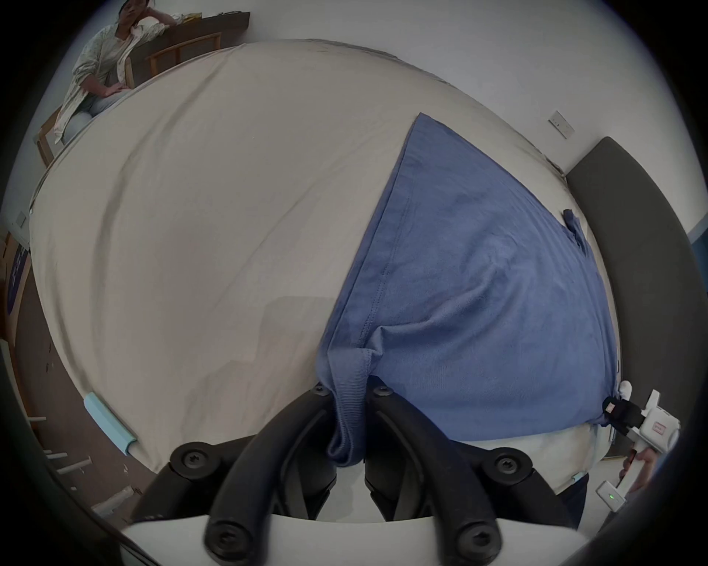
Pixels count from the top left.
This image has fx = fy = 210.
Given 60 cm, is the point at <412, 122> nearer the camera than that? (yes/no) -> yes
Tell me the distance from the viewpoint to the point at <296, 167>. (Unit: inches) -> About 6.7 in from the camera.
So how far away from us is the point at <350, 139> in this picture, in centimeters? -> That's 20.4 cm.
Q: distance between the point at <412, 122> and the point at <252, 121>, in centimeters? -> Somewhere around 24.5 cm.
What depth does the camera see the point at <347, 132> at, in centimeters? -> The depth is 20.9 cm.
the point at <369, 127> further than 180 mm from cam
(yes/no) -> yes
